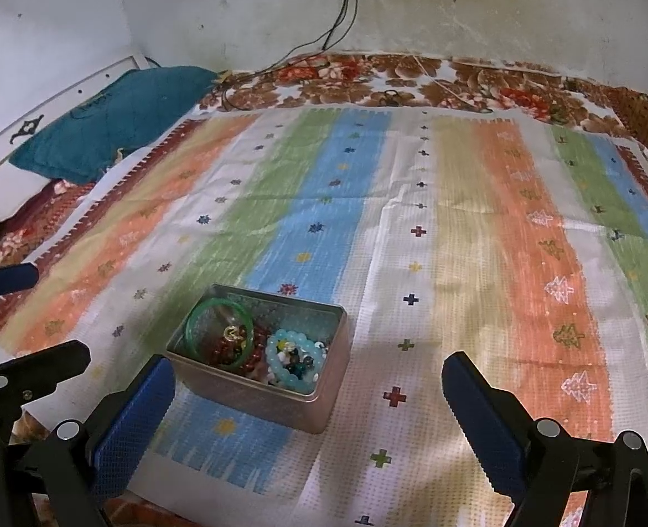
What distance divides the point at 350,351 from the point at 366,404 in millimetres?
56

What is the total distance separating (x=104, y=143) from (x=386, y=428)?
2.929ft

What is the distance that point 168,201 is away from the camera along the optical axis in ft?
1.86

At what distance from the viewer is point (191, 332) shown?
286 mm

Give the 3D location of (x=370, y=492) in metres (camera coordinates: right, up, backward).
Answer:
(0.036, -0.169, -0.210)

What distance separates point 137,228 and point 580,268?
0.67 meters

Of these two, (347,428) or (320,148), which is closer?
(347,428)

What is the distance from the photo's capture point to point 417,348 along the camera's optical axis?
30.7 centimetres

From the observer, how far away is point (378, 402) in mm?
271

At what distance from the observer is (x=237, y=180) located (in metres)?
0.59

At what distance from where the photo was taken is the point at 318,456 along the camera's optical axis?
0.24 metres

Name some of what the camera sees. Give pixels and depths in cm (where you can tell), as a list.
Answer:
- striped cloth [481, 238]: 40.5 cm
- dark red bead bracelet [249, 354]
- teal pillow [116, 116]: 74.9 cm
- open silver tin box [254, 393]: 24.3 cm
- floral bedspread [371, 72]: 90.0 cm
- green bangle [210, 315]

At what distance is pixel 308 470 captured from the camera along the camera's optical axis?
0.23m

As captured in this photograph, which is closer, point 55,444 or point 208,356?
point 55,444

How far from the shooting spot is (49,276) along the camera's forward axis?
0.45 m

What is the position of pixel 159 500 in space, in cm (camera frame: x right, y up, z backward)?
(-13.2, -19.3, -20.4)

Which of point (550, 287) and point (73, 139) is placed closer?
point (550, 287)

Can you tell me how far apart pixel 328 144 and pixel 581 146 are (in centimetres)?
57.6
